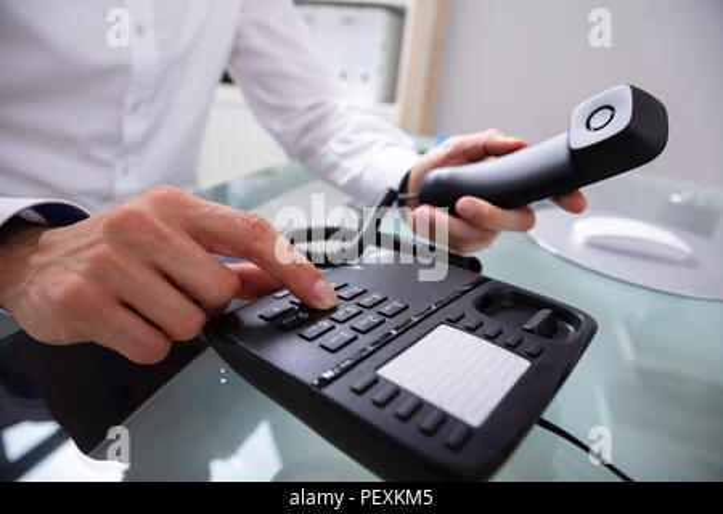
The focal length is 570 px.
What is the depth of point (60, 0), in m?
0.476
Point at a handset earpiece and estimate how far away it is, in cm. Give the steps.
Pixel: (561, 156)
Edges: (420, 201), (667, 118)
Size in pixels = sqrt((667 - 420)^2 + (201 - 118)^2) = 261 px
True size ≈ 17.0 cm
Depth = focal length * true size / size in pixels = 570 * 17.0 / 261 = 37.1 cm
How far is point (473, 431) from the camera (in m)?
0.242
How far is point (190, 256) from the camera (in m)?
0.288
